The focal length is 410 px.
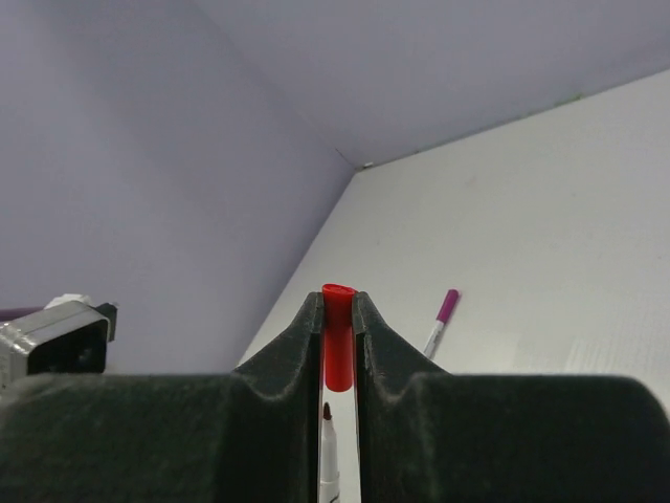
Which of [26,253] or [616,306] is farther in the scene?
[26,253]

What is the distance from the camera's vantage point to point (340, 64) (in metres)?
0.746

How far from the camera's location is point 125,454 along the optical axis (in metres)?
0.031

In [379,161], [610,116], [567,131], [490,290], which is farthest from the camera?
[379,161]

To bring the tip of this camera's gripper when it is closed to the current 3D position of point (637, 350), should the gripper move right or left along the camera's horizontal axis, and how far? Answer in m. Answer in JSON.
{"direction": "right", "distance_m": 0.224}

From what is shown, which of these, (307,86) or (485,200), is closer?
(485,200)

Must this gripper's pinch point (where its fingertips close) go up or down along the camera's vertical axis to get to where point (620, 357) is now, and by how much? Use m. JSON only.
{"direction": "down", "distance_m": 0.061}

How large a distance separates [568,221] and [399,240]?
0.859ft

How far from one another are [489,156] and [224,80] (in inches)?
21.12

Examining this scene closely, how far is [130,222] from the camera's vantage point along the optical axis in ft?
2.333

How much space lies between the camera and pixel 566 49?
0.538 m

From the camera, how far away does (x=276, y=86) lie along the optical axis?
875 millimetres

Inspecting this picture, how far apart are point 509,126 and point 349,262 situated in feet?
1.094

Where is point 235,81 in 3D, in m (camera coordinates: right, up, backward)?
(-0.216, 0.355, -0.826)

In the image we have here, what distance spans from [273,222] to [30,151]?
0.424 meters

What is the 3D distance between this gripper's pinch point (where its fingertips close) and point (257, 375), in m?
0.075

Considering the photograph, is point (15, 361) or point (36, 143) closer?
point (15, 361)

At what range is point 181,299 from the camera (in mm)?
757

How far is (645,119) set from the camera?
0.440 meters

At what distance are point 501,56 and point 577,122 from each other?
6.09 inches

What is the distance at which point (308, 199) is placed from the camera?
91.4 cm

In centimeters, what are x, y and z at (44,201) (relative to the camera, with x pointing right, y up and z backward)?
(-47.0, 8.7, -64.2)

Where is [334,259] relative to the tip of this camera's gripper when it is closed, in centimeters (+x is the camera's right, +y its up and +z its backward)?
(-1.2, 1.2, -61.1)

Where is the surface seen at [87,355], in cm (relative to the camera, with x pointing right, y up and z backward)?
(-13.0, -5.0, -20.8)

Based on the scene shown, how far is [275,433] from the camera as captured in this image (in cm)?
5.1

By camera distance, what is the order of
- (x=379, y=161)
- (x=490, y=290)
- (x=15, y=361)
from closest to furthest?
1. (x=15, y=361)
2. (x=490, y=290)
3. (x=379, y=161)

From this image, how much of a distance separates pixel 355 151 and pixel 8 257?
2.196 ft
